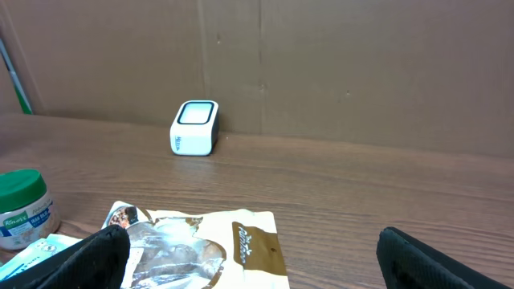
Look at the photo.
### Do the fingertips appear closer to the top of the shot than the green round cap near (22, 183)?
No.

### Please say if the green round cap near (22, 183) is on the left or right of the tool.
My answer: left.

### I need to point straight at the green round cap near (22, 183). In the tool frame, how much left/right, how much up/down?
Move 0.290 m to the left and 0.107 m down.

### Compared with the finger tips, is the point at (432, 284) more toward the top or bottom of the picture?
The point at (432, 284) is closer to the bottom edge than the finger tips.

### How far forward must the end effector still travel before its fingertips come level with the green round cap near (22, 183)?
Around 0.197 m to go.

